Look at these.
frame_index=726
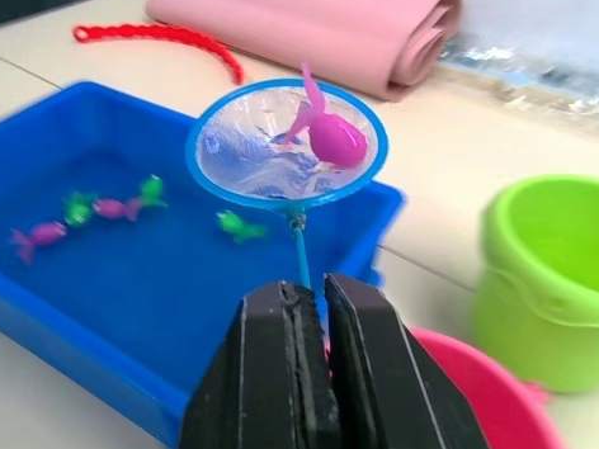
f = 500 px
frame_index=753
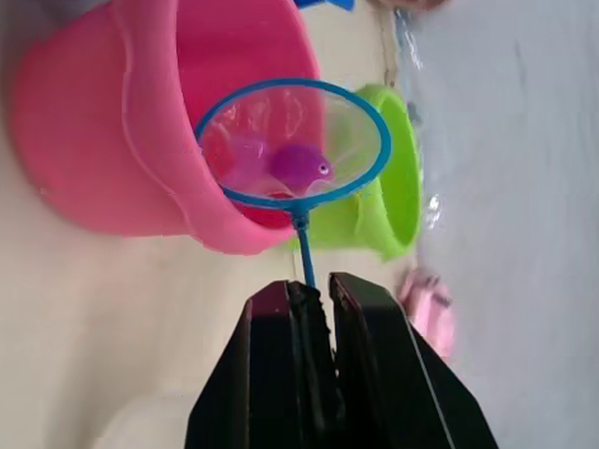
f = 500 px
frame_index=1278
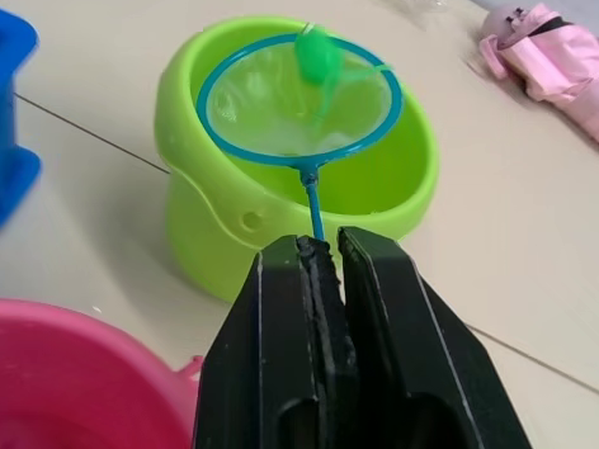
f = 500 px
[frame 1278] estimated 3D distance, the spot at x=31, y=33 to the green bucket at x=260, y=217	4.5 inches
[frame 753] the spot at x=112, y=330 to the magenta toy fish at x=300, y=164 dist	5.1 inches
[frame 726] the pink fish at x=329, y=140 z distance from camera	7.6 inches
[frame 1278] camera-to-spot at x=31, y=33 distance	7.4 inches
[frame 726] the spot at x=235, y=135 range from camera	7.8 inches
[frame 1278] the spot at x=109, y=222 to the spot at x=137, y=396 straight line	4.7 inches
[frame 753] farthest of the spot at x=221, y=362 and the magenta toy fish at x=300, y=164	The magenta toy fish at x=300, y=164
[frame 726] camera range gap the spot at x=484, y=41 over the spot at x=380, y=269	10.9 inches
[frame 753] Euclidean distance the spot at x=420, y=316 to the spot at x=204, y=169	21.4 inches
